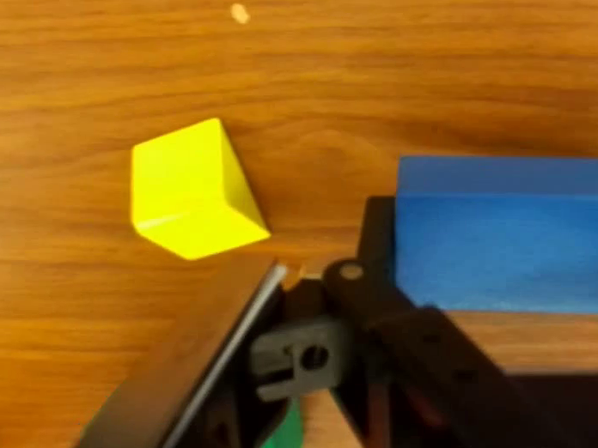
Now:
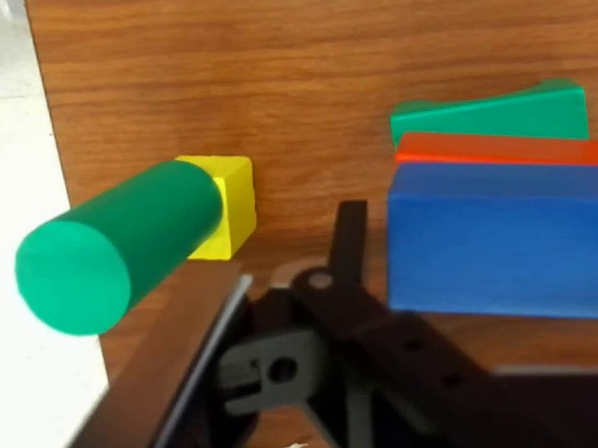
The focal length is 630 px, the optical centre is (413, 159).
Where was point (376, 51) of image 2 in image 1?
[100, 330]
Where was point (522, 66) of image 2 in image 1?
hidden
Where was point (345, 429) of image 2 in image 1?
on the gripper
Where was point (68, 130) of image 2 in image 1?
out of view
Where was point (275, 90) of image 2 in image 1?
[0, 357]
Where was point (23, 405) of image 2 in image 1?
out of view
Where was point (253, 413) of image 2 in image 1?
on the gripper
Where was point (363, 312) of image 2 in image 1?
on the gripper
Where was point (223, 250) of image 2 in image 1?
out of view
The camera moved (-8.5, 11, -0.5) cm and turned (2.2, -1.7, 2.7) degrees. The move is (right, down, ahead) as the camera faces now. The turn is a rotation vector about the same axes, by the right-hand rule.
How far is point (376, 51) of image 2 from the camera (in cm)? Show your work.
In image 1: (100, 330)
Lens distortion: small
Corrected for the turn = (100, 330) rotated by (-2.2, 1.7, -2.7) degrees = (128, 368)
Parallax in y = 368 − 51 = 317 px
Pixels from centre = 368 − 159 = 209 px
Depth = (focal length × move down − pixels from centre × move ahead) / parallax = (630 × 11 − 209 × (-0.5)) / 317 = (6930 − (-104.5)) / 317 = 7034.5 / 317 = 22.2 cm
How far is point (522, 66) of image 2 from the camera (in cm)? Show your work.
In image 1: hidden, so can't triangulate
Estimated depth ≈ 22.0 cm
